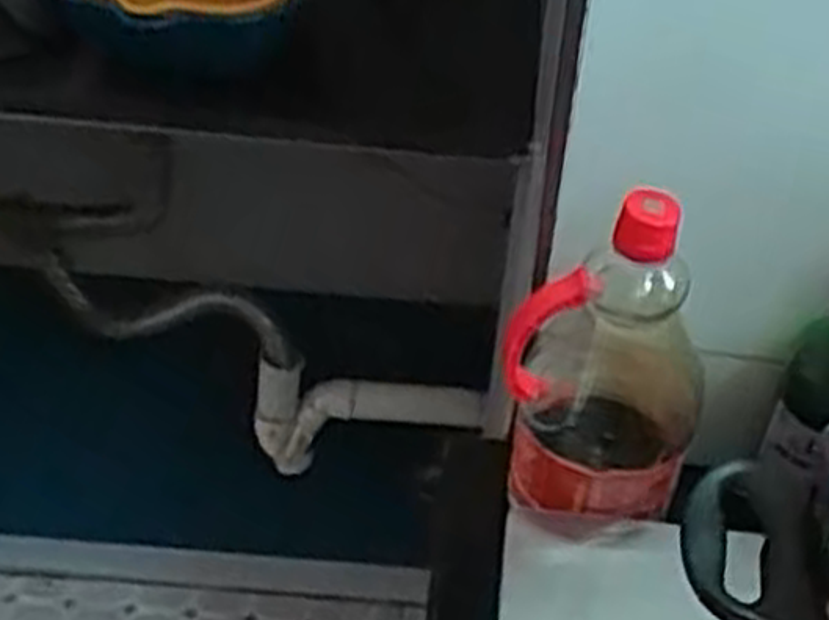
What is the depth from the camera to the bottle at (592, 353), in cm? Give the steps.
Edge pixels: (637, 186), (652, 519)
True size across the line of sight ≈ 20.0 cm
Size in the image = √((652 - 637)² + (519 - 186)²) = 333 px
Focal length ≈ 1190 px
Distance = focal length · true size / size in the image = 1190 · 20.0 / 333 = 71.5 cm
